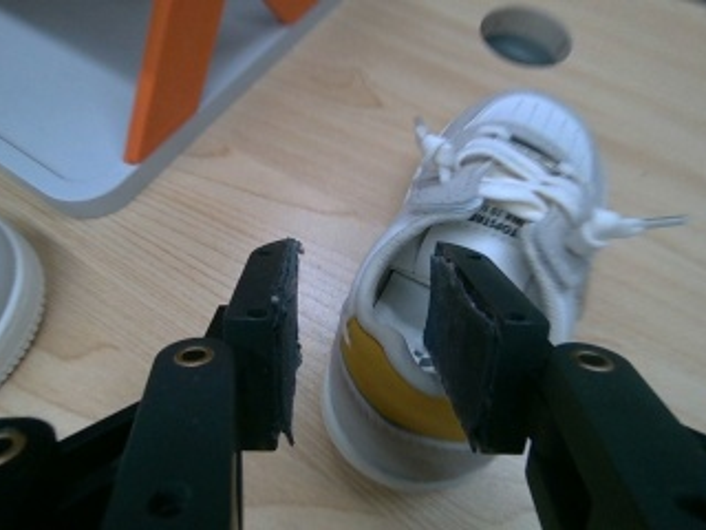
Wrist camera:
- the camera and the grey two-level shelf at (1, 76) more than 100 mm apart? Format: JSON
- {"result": true}
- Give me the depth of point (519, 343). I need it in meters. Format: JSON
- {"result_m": 0.072}
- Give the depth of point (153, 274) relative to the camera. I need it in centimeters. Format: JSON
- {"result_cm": 18.3}
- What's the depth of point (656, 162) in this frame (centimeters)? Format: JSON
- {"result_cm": 23.1}
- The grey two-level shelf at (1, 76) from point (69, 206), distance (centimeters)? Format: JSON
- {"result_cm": 8.4}
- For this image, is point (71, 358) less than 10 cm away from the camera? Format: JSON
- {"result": false}
